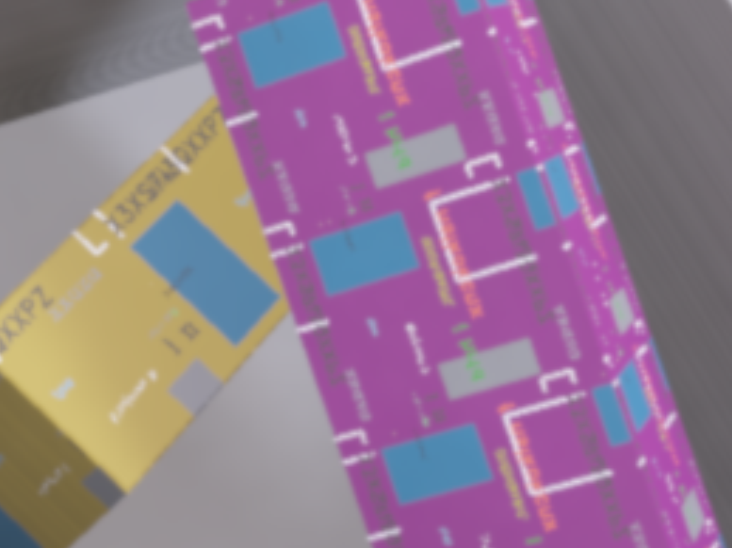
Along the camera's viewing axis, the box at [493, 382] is 60.7 cm out.
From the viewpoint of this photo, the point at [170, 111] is 83.0 cm away.
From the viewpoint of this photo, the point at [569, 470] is 60.5 cm away.
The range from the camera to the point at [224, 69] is 61.2 cm.
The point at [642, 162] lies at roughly 77.9 cm from the camera.
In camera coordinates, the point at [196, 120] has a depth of 73.3 cm.
